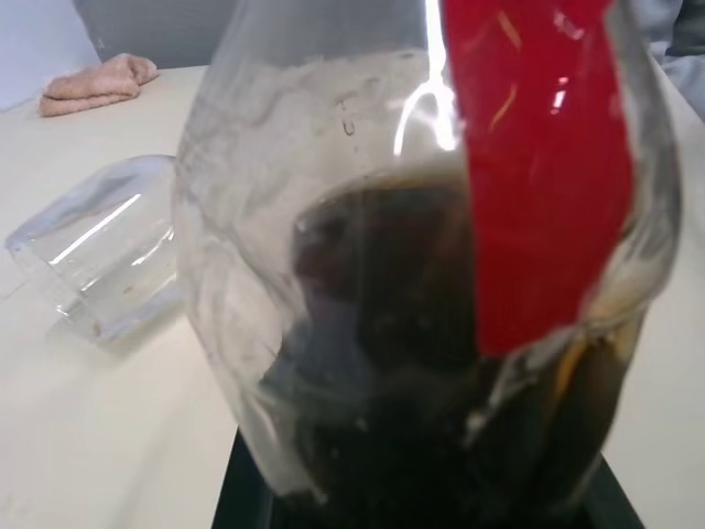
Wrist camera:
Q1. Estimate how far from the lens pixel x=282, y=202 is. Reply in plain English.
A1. From the viewpoint of this photo, pixel x=282, y=202 is 13.7 cm away.

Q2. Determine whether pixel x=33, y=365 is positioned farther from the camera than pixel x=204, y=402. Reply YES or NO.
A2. YES.

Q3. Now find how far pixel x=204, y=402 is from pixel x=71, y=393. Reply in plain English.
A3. The segment joining pixel x=71, y=393 and pixel x=204, y=402 has a length of 6.6 cm.

